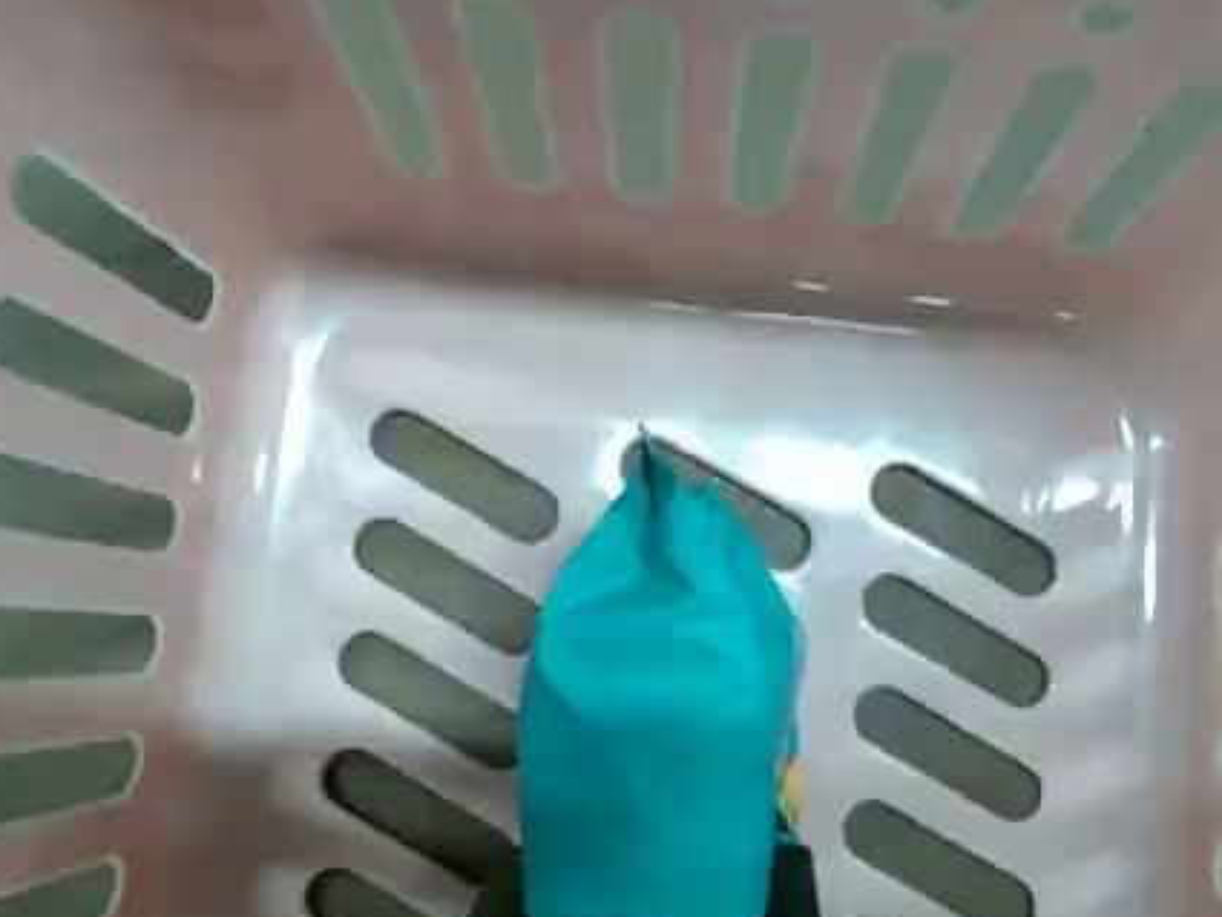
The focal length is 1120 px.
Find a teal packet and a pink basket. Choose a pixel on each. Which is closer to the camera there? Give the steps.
Teal packet: pixel (636, 817), depth: about 12.7 cm
Pink basket: pixel (418, 326), depth: about 18.2 cm
Compare the depths: 12.7 < 18.2
Answer: teal packet
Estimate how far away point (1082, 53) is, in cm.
12.3
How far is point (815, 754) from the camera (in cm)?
17.8
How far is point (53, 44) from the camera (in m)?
0.117
